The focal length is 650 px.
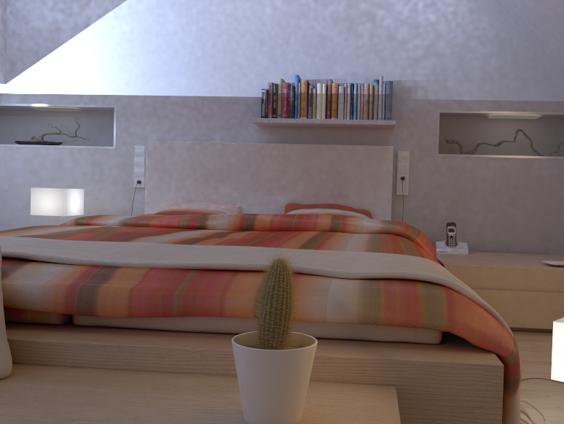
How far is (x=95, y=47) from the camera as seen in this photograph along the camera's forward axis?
450 cm

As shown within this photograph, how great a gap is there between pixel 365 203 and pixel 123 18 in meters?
2.09

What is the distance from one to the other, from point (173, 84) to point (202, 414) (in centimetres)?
360

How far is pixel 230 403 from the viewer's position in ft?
3.81

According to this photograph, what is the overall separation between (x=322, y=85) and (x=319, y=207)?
777mm

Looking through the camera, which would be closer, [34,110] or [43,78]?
[43,78]

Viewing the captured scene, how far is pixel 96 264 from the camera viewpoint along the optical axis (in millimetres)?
1586

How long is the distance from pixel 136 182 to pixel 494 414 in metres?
3.55

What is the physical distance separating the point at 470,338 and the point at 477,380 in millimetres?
109

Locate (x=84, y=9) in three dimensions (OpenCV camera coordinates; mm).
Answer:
(-1360, -1400, 4501)

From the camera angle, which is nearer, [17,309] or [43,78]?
[17,309]

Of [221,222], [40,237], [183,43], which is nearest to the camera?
[40,237]

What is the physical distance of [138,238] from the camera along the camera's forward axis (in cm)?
235

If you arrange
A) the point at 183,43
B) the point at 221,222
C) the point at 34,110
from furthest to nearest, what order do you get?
1. the point at 34,110
2. the point at 183,43
3. the point at 221,222

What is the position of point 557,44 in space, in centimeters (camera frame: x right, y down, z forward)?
(166, -101, 384)

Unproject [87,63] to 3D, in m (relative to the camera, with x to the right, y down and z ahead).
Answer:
(-1.35, -1.03, 4.51)

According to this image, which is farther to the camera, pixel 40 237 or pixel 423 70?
pixel 423 70

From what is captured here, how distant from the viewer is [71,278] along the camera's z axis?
1511mm

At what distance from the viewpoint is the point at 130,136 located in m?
4.48

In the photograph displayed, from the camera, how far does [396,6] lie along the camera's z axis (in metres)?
4.22

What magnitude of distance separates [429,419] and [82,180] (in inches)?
147

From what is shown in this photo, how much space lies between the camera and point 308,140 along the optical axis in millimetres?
4322

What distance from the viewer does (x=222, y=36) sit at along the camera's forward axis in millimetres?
4380
